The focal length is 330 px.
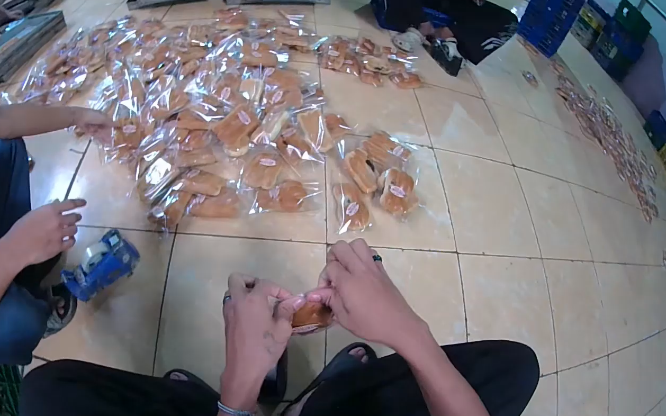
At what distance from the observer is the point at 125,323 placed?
0.620 m

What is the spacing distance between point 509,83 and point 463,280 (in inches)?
52.95

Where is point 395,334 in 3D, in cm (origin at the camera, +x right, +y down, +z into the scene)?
(7.7, 14.4, 35.4)

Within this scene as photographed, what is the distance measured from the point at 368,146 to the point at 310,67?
434mm

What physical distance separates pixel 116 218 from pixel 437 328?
923mm

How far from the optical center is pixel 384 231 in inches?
34.78

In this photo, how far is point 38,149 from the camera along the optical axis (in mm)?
784

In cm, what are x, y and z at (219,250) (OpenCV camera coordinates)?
(-28.3, 10.5, 77.7)

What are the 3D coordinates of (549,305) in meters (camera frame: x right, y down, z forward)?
(0.777, 0.309, 0.915)

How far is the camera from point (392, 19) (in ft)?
4.974

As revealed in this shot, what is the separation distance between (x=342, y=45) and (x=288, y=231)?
0.914 metres

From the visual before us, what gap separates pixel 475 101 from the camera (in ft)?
4.569

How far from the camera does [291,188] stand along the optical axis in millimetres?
867

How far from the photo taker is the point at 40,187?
74.0cm

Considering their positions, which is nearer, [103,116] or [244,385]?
[244,385]

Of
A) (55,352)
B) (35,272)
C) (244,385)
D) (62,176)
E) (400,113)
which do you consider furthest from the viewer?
(400,113)

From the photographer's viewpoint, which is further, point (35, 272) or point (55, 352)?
point (35, 272)

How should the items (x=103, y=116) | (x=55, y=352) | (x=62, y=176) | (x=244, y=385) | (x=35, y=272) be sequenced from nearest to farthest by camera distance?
(x=244, y=385)
(x=55, y=352)
(x=35, y=272)
(x=103, y=116)
(x=62, y=176)

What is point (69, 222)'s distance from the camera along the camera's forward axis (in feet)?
1.197

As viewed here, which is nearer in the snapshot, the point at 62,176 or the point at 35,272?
the point at 35,272

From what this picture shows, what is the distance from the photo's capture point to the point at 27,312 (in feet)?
0.997

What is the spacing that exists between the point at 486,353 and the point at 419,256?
47.3 cm

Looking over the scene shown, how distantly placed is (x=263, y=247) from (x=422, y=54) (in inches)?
48.63
